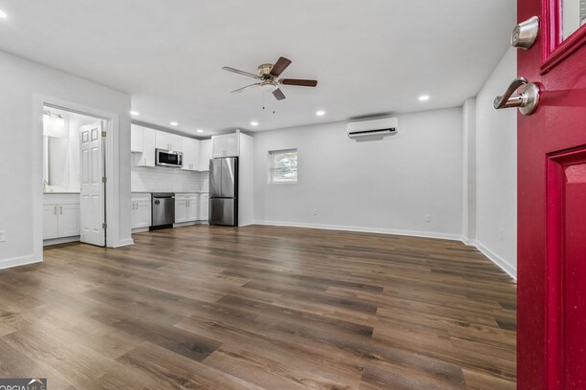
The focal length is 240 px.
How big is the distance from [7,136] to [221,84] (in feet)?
8.35

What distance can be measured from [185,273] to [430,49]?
12.0 ft

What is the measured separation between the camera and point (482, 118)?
12.0ft

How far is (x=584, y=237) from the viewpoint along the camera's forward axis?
43cm

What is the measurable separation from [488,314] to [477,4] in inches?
98.1

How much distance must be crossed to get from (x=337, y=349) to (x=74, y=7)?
3.37m

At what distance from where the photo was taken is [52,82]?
3.10 meters

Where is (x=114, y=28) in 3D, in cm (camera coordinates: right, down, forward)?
(-175, -163, 237)

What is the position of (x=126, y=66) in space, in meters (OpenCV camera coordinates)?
(-2.11, -1.64, 3.08)

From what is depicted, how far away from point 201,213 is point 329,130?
4.19 m

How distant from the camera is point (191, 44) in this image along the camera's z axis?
2.66 meters

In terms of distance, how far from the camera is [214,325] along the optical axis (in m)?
1.59

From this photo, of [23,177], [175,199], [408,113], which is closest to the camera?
[23,177]

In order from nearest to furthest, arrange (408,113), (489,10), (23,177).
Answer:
(489,10), (23,177), (408,113)

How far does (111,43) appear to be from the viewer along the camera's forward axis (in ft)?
8.60

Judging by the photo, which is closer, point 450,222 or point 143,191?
point 450,222

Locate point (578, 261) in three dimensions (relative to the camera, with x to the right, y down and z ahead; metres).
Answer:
(0.52, 0.12, 0.44)

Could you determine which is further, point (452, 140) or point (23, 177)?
point (452, 140)

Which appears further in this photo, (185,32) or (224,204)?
(224,204)

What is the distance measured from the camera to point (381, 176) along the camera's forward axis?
519cm

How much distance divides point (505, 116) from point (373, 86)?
1698 millimetres

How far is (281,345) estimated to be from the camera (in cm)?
139

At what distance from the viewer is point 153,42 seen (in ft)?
8.58
